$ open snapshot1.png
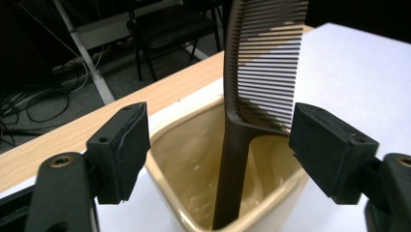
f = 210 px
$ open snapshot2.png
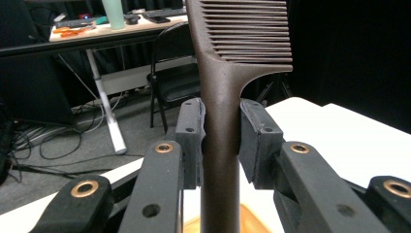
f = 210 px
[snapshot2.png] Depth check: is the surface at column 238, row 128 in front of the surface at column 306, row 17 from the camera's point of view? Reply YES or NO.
YES
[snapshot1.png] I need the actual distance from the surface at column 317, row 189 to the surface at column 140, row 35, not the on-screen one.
approx 105.5 centimetres
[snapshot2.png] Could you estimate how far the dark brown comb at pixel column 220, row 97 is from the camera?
Depth: 9.9 centimetres.
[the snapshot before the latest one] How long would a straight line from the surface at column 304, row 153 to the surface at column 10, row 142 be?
I'd say 161.4 centimetres.
